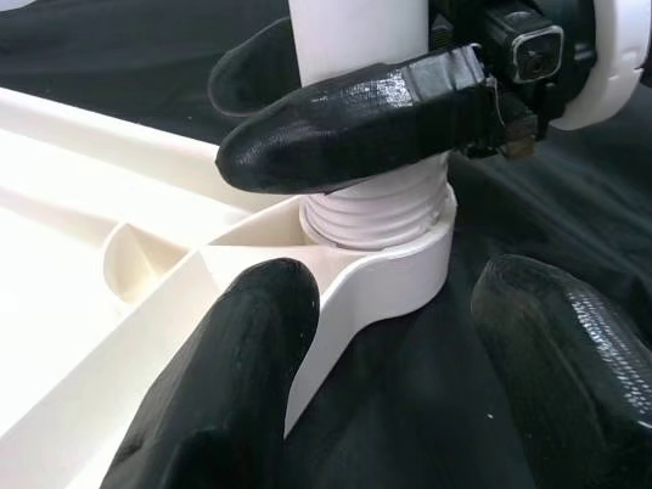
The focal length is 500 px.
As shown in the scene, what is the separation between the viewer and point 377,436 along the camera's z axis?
0.499 ft

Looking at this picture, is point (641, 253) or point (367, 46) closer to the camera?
point (367, 46)

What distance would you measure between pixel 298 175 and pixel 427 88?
0.110ft

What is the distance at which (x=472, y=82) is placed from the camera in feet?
0.347

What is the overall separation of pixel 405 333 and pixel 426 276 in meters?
0.026

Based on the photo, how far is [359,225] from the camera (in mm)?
151

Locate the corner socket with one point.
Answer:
(384,280)

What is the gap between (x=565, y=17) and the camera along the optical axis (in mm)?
110

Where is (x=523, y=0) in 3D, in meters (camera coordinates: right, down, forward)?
(0.045, -0.056, 0.112)

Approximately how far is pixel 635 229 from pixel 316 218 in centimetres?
13.8

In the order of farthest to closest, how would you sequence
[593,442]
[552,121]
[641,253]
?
[641,253], [552,121], [593,442]

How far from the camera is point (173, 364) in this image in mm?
67

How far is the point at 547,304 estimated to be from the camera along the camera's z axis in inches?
2.80

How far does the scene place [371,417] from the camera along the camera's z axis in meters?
0.157

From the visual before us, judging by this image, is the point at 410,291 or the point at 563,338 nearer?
the point at 563,338

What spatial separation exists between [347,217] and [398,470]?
0.251 ft

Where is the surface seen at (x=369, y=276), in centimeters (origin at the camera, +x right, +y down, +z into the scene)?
(1.3, 1.0, 15.6)

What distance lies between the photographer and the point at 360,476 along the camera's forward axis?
14.4 centimetres
